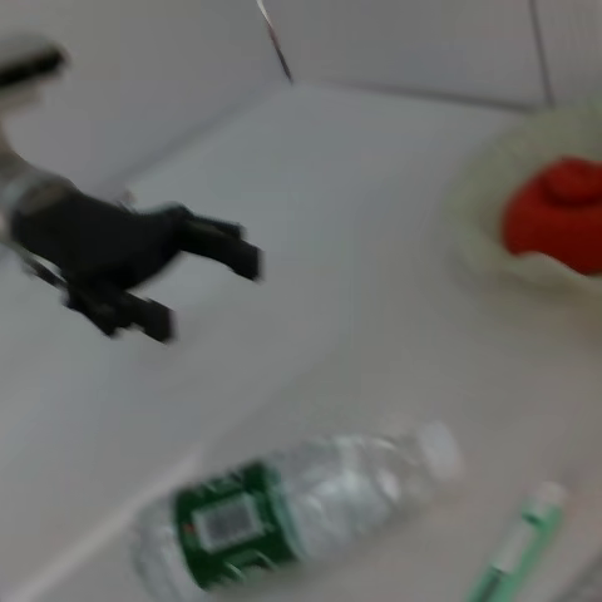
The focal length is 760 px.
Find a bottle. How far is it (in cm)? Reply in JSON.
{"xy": [299, 504], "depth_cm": 42.5}
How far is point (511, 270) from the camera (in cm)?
52.7
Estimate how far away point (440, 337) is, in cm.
53.4
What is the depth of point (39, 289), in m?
0.917
